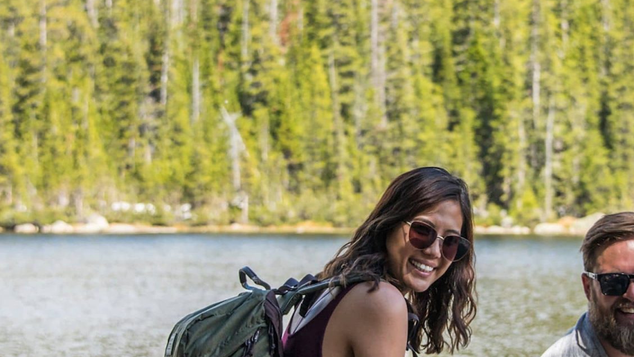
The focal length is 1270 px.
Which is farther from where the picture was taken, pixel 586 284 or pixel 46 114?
pixel 46 114

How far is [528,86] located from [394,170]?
24.3 feet

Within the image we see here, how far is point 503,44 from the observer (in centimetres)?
5955

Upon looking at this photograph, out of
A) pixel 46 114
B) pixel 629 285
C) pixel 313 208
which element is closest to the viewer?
pixel 629 285

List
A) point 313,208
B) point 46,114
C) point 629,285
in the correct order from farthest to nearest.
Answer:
point 46,114, point 313,208, point 629,285

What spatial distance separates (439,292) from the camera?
3.31 metres

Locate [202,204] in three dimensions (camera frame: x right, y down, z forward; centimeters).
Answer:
(-493, 115, 5554)

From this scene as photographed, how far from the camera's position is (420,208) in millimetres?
3058

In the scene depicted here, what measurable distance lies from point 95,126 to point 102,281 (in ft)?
128

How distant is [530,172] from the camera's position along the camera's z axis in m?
55.9

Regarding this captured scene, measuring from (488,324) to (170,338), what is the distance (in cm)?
1393

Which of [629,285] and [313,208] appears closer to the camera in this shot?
[629,285]

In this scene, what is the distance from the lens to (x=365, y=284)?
2.82 m

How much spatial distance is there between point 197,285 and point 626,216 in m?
20.3

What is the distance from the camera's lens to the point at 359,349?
9.07 ft

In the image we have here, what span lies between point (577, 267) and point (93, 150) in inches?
1396

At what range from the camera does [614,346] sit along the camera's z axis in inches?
122

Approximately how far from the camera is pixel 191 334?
8.89ft

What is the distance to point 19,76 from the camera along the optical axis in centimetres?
6402

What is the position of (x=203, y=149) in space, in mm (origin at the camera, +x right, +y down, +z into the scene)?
(-4965, -1268, 56692)

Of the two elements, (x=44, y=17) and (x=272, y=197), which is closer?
(x=272, y=197)

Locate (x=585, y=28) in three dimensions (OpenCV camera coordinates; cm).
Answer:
(1294, -721, 6087)

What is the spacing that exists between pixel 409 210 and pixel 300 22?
210 feet
